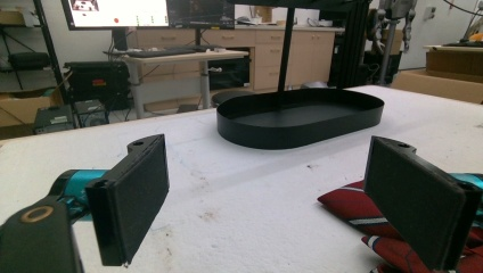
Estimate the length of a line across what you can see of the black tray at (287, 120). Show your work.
True size ≈ 25.3 cm
Edge pixels: (217, 127), (381, 108)
Apparent size = √((381 - 217)² + (127 - 108)²) = 165 px
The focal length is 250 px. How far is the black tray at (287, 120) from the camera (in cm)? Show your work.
Distance = focal length · true size / apparent size = 250 · 25.3 / 165 = 38.3 cm
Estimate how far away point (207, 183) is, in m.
0.239
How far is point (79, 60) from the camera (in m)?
2.599
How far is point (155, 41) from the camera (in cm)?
234.6
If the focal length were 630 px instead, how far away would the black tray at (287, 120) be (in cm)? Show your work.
Distance = focal length · true size / apparent size = 630 · 25.3 / 165 = 96.6 cm
